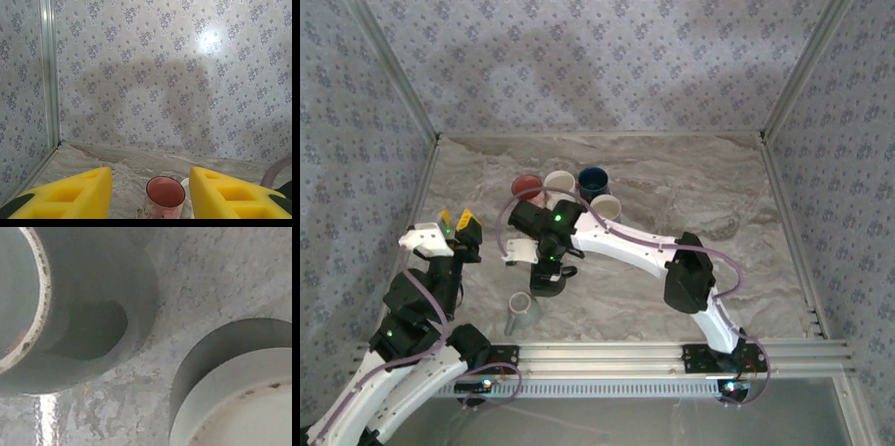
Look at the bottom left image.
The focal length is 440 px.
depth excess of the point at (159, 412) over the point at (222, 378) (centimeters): 9
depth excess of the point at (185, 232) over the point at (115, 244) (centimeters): 5
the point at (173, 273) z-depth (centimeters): 21
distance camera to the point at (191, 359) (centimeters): 20
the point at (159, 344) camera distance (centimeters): 22
